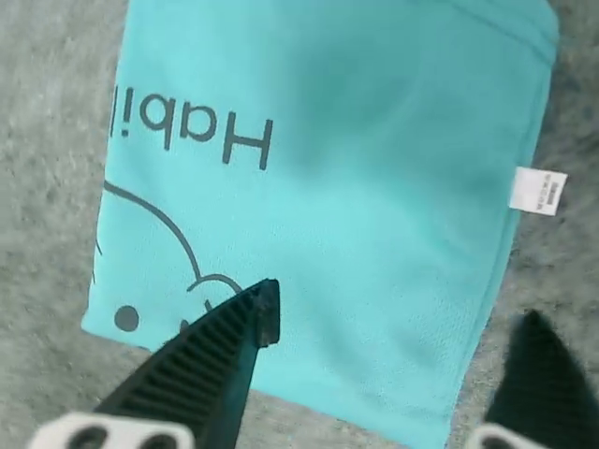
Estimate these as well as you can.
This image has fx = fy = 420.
Pushing the small white tag @ x=537, y=189 from its right side in the image, would it travel toward the middle or the edge of the photo?
[A] the edge
[B] the middle
[B] the middle

Suppose the image is cut down the middle and the two halves trade places. Would the small white tag @ x=537, y=189 then sit in the left-hand half?
[A] no
[B] yes
[B] yes

